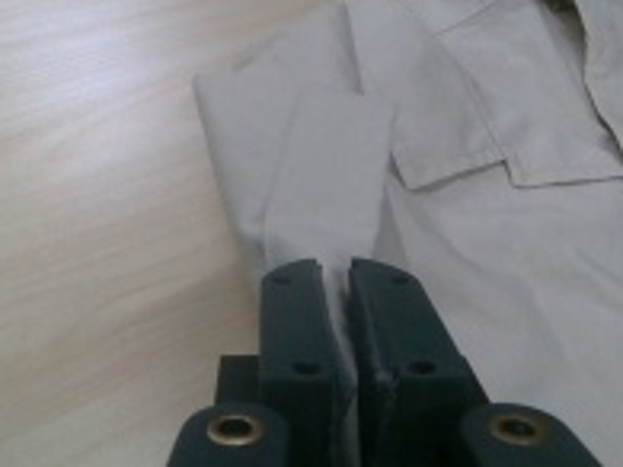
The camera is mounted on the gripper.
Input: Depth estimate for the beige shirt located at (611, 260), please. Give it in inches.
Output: The beige shirt located at (611, 260) lies at roughly 9in from the camera.
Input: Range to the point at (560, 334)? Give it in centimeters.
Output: The depth of the point at (560, 334) is 21cm.
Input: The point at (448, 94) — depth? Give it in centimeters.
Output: The range from the camera to the point at (448, 94) is 26cm.
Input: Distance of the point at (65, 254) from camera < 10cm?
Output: No
